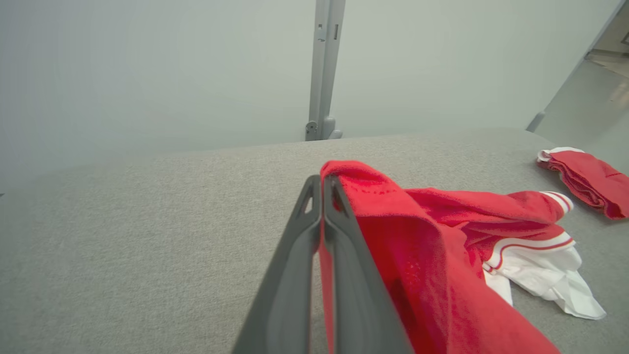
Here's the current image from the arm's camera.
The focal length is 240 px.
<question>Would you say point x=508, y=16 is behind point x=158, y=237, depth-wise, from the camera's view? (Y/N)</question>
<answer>Y</answer>
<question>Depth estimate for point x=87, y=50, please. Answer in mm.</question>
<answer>414</answer>
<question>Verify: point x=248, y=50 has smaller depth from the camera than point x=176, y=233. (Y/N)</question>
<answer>N</answer>
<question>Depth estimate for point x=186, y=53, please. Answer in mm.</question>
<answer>464</answer>
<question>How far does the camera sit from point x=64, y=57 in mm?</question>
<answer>408</answer>
